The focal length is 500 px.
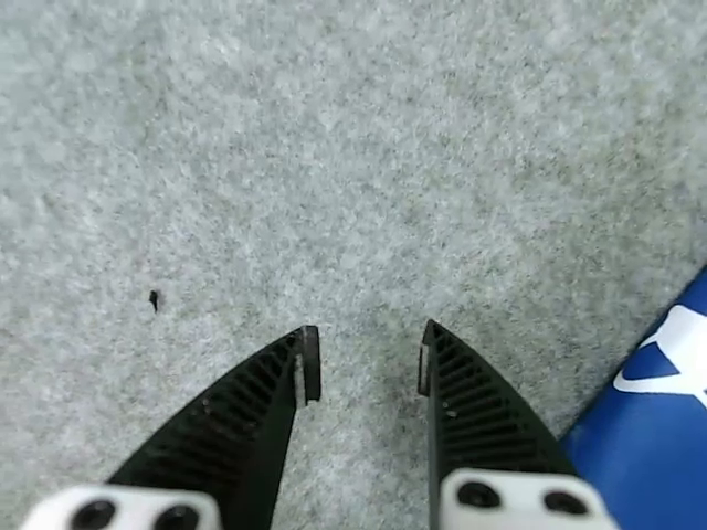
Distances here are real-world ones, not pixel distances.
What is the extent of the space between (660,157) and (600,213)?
2.5cm

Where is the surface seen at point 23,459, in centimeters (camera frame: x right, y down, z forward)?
(-10.2, 6.6, 16.3)

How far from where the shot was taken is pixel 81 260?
16.0 cm

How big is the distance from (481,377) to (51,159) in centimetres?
14.3

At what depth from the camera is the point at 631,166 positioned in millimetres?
161

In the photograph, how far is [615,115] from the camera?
0.523 ft

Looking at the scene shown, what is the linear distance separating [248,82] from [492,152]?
0.268 feet

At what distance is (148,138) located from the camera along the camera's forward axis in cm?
16.0

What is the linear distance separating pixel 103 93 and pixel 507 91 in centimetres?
12.8

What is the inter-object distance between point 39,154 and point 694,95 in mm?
208

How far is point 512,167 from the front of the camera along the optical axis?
16.3 cm

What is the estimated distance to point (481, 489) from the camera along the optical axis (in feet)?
0.244

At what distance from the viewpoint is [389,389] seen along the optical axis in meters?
0.162

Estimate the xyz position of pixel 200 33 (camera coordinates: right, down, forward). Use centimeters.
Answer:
(-4.3, -7.0, 15.7)

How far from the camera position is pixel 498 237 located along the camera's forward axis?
163 mm

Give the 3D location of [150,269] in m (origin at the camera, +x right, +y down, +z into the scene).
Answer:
(-0.060, 0.004, 0.160)

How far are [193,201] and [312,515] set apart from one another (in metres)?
0.109

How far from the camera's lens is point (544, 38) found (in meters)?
0.158
